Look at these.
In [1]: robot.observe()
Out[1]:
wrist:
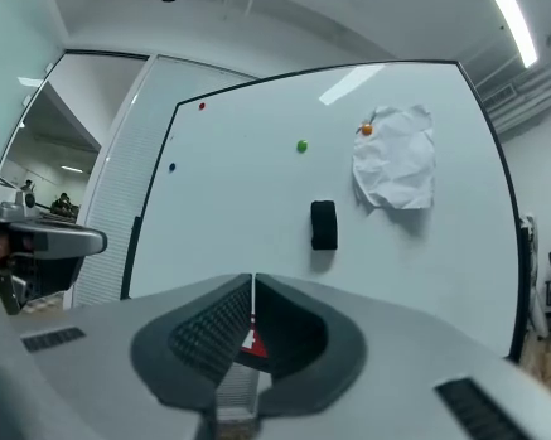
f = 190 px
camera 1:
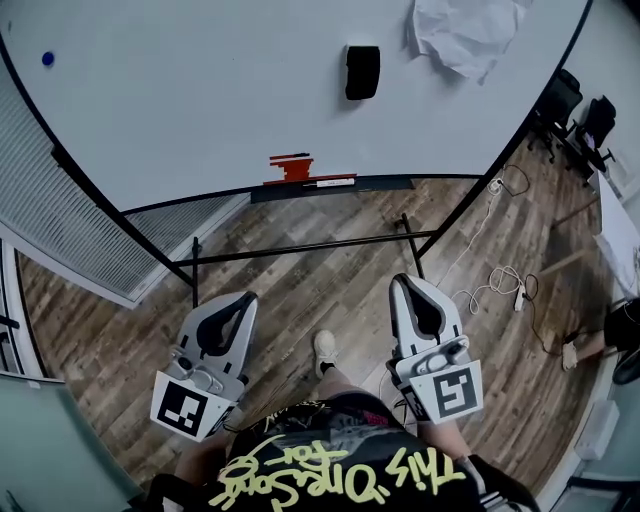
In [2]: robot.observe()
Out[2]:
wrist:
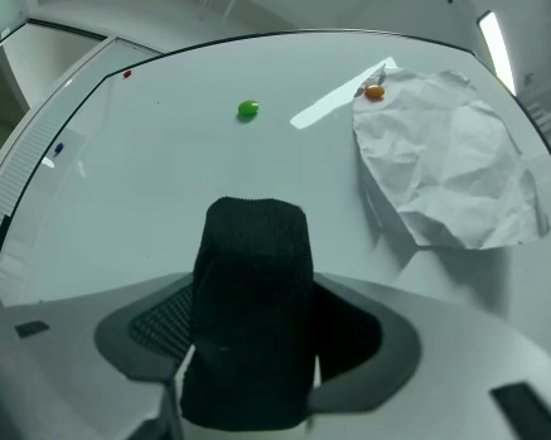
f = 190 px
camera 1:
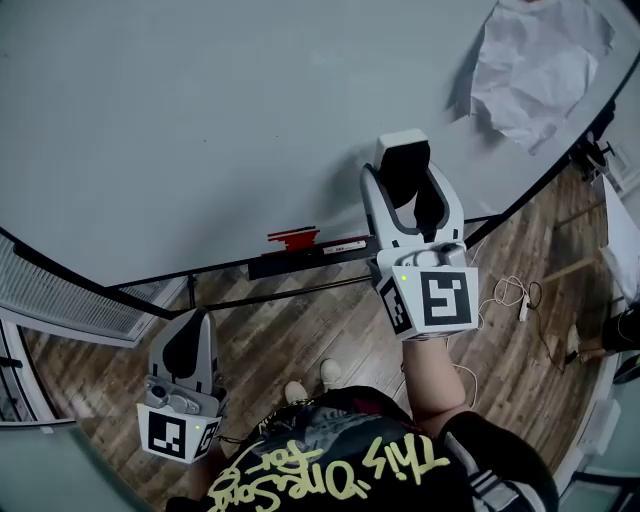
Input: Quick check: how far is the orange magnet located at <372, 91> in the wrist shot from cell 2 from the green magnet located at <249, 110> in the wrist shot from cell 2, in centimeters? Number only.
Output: 18.1
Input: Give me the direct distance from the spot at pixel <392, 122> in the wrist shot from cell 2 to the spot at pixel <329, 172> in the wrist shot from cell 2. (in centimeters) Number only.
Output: 11.6
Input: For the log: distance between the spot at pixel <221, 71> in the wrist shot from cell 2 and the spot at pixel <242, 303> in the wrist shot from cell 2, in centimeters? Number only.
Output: 38.8
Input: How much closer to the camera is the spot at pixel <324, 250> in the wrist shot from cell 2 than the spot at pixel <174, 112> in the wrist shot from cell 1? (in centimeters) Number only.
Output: 56.8
